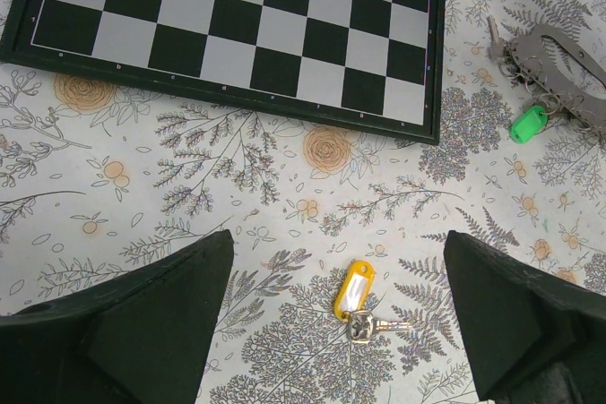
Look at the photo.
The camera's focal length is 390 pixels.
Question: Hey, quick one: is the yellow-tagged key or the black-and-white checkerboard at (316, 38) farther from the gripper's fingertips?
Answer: The black-and-white checkerboard.

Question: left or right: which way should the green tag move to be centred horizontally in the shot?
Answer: Left.

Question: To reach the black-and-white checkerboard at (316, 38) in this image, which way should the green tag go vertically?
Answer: Up.

